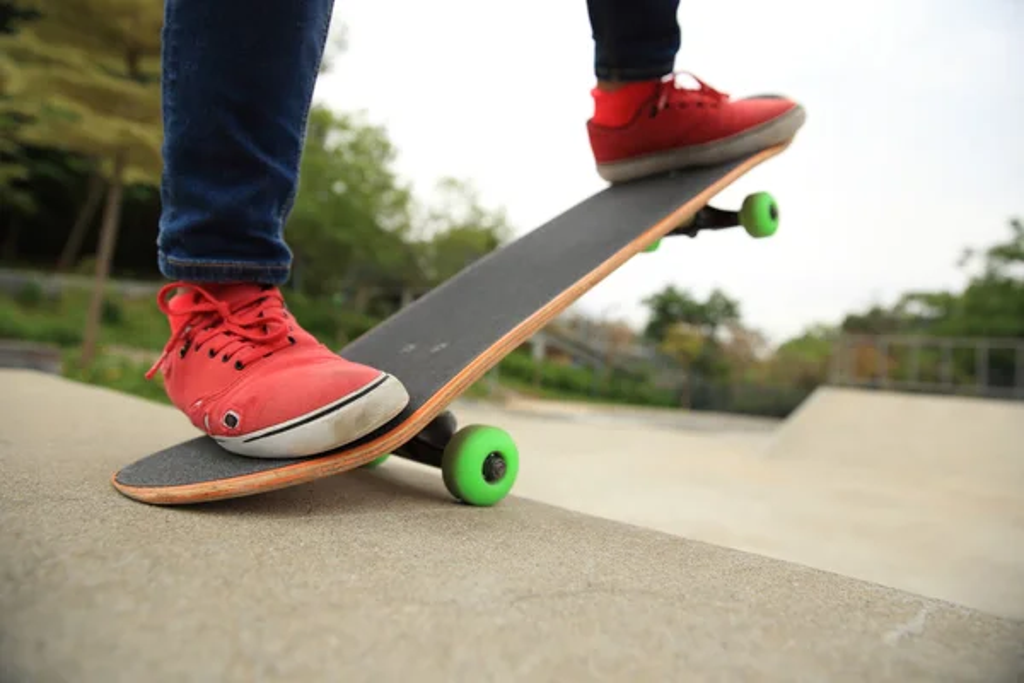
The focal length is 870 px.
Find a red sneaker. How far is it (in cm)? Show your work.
Location: (267, 374)
Edges: (157, 303), (379, 426)
Apparent size = sqrt((379 - 157)^2 + (426 - 303)^2) = 254 px
True size: about 20.2 cm
Depth = focal length * true size / apparent size = 870 * 20.2 / 254 = 69.2 cm
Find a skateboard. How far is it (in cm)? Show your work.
Location: (475, 342)
Edges: (142, 501), (787, 142)
Apparent size = sqrt((787 - 142)^2 + (501 - 142)^2) = 738 px
True size: about 72.6 cm
Depth = focal length * true size / apparent size = 870 * 72.6 / 738 = 85.6 cm
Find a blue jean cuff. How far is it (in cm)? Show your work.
Location: (224, 270)
Edges: (161, 267), (289, 275)
Apparent size = sqrt((289 - 161)^2 + (275 - 267)^2) = 128 px
True size: about 10.6 cm
Depth = focal length * true size / apparent size = 870 * 10.6 / 128 = 72.0 cm
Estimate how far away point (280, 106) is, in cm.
69.5
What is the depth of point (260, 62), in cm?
67.5
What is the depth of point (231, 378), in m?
0.697
